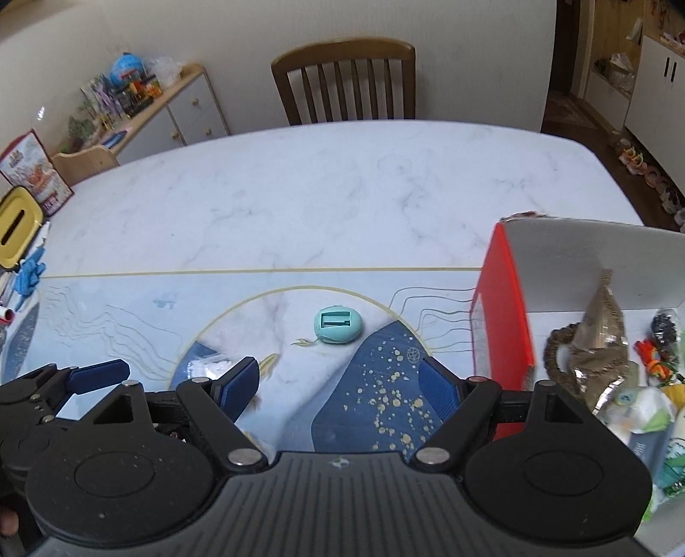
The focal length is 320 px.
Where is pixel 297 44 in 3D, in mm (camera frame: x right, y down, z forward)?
(-141, -815, 853)

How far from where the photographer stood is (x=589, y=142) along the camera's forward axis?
155.3cm

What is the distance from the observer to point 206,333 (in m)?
0.29

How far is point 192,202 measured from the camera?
418 mm

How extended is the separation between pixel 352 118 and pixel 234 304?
0.94m

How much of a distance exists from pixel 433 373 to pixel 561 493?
7.6 centimetres

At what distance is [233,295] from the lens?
308 mm

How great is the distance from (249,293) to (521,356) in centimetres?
24.8

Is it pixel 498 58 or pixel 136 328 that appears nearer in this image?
pixel 136 328

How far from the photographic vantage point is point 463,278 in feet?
0.91

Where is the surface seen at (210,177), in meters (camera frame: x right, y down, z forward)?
(-0.198, -0.168, 0.447)

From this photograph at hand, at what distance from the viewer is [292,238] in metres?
0.34

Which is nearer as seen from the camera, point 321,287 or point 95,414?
point 95,414

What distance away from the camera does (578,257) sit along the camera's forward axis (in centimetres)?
18.4

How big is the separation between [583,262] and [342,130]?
0.39 m

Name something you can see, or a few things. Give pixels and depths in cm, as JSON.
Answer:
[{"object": "red box", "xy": [503, 300], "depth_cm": 16.4}, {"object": "crumpled foil packet", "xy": [604, 343], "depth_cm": 14.8}]

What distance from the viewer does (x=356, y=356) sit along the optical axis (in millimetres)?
253

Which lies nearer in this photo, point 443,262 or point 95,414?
point 95,414
